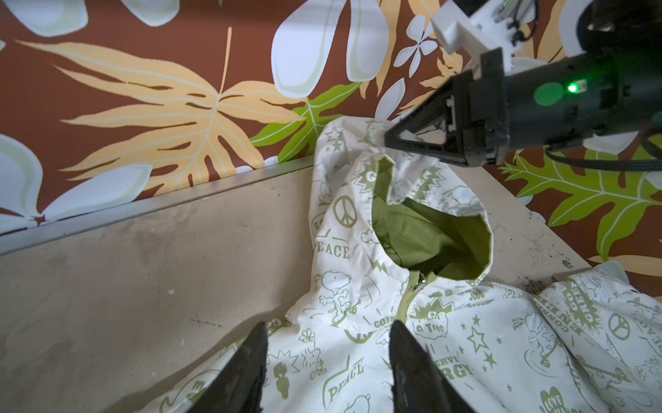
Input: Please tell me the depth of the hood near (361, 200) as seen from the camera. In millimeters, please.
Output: 229 millimeters.
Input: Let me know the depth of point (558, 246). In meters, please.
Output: Roughly 0.41 meters.
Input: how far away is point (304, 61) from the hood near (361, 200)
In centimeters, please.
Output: It's about 18 centimeters.
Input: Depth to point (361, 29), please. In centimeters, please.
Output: About 30 centimeters.
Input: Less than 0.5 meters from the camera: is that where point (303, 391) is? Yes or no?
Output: yes
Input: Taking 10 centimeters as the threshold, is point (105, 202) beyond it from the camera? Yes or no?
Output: yes
